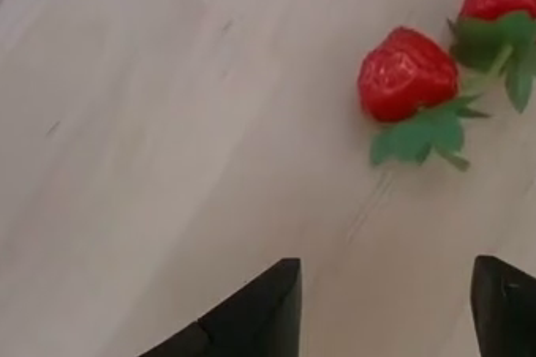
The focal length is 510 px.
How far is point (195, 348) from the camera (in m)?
0.066
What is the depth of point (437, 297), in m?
0.171
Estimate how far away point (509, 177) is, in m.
0.174
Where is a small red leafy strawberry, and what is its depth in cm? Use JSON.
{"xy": [408, 76], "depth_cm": 14.8}
